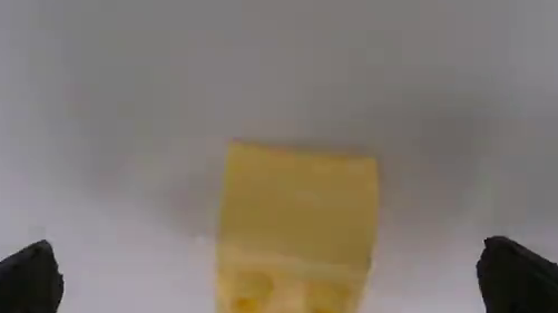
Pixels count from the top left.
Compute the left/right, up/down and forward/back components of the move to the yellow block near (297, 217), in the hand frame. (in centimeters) Right: 0.5 centimeters, up: 1.7 centimeters, back: 0.4 centimeters
